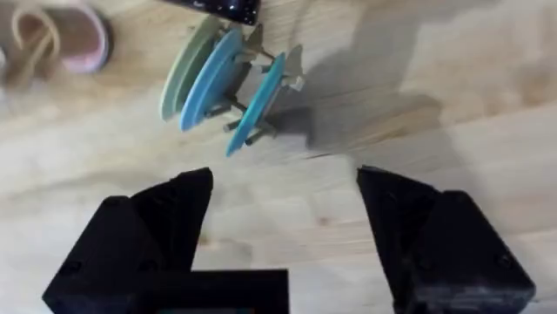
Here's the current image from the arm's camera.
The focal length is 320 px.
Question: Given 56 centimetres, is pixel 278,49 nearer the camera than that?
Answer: yes

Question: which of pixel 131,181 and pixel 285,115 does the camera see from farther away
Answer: Of the pair pixel 131,181 and pixel 285,115, the one farther out is pixel 131,181.

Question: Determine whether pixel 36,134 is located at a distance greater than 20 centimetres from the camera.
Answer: yes

